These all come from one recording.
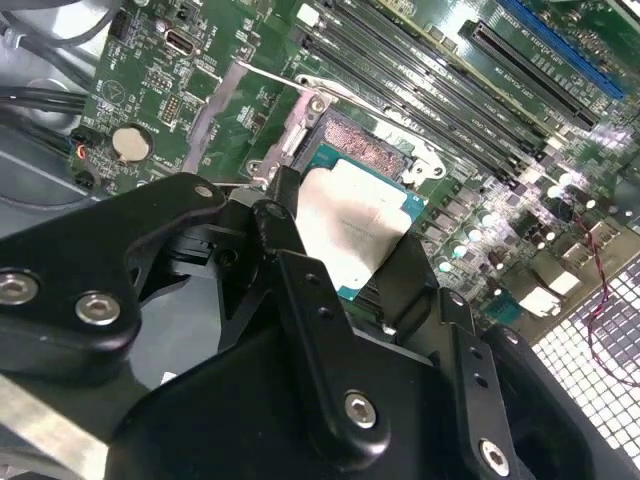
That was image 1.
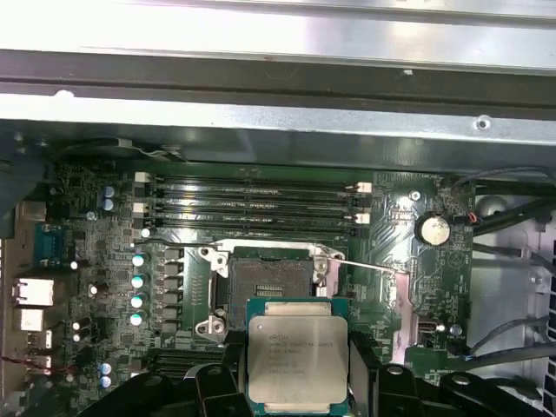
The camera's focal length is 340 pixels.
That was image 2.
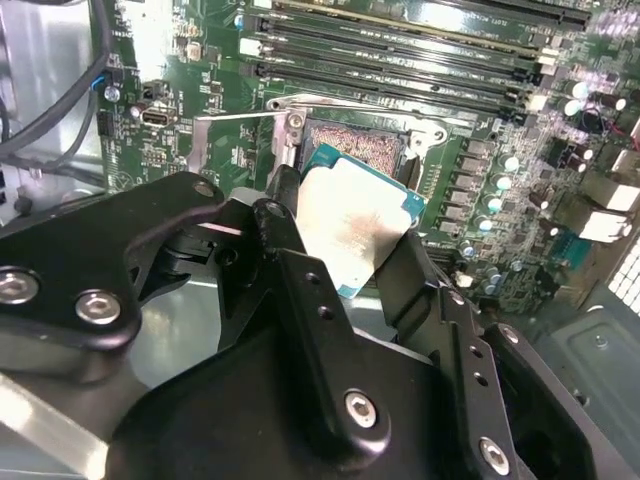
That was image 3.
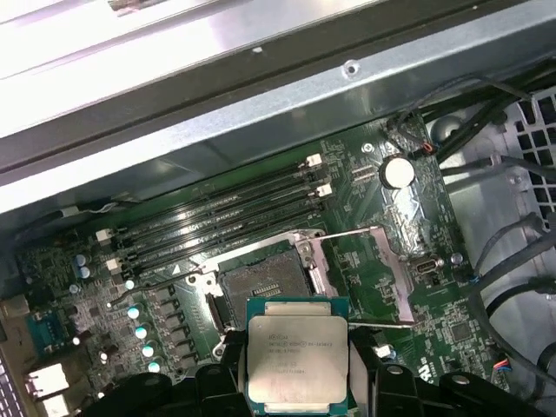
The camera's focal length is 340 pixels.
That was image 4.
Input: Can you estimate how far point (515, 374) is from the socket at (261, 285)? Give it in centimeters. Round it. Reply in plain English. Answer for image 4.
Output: Around 21 cm, point to point.
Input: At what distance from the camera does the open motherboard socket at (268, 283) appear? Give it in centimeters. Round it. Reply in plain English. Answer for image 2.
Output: Somewhere near 24 cm.
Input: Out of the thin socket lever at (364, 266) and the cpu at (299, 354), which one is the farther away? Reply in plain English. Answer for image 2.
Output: I'd go with the thin socket lever.
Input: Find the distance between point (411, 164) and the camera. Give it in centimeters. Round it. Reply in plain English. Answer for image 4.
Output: Looks like 24 cm.
